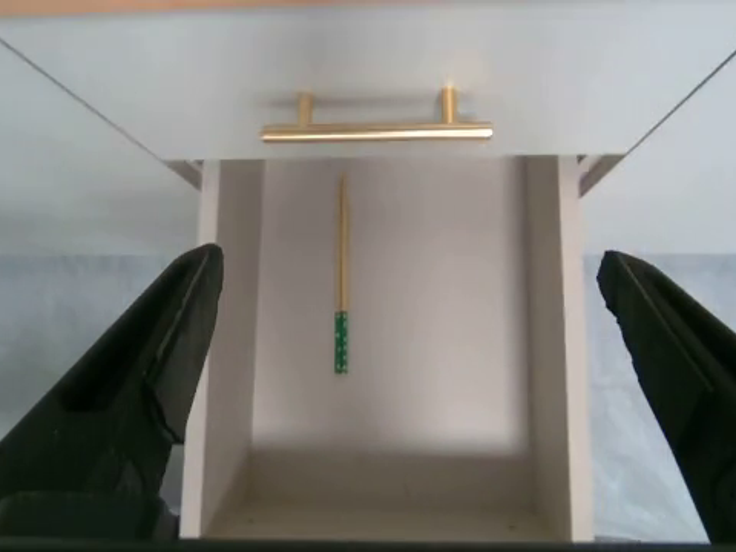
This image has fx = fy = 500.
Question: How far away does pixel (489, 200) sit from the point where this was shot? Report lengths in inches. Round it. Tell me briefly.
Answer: Somewhere near 23 inches.

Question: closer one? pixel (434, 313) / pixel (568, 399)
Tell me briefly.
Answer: Closer: pixel (568, 399)

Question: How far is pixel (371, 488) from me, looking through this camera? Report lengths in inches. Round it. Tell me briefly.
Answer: Roughly 22 inches from the viewpoint.

